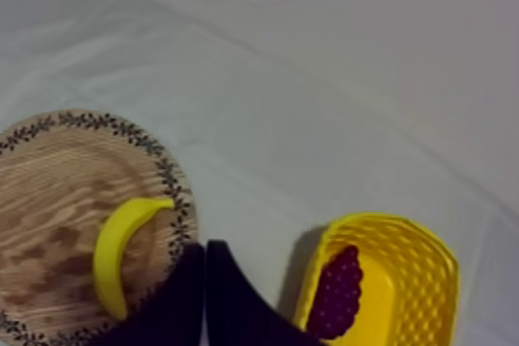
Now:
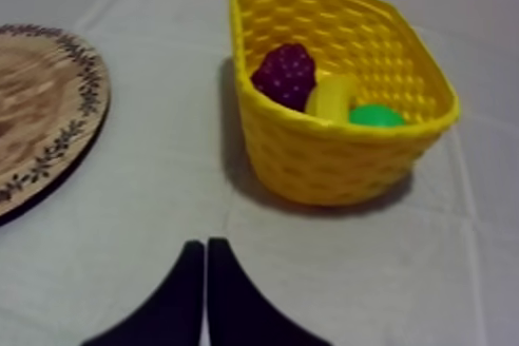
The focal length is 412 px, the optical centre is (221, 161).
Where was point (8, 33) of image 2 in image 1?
[110, 128]
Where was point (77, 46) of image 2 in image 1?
[175, 182]
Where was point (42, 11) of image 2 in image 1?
[148, 94]
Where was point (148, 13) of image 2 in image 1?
[252, 138]
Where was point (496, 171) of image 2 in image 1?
out of view
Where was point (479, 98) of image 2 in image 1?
[499, 308]
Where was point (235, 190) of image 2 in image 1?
out of view
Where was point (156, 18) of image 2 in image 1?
[258, 149]
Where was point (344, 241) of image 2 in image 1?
out of view
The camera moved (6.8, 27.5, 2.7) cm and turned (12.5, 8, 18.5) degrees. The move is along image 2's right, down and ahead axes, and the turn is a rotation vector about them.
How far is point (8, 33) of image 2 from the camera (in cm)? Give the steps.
Same point in image 1: (110, 128)
Lens distortion: too large to triangulate
Depth ~ 43.9 cm
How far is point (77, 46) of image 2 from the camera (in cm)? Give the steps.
Same point in image 1: (175, 182)
Lens distortion: too large to triangulate
Depth ~ 42.1 cm
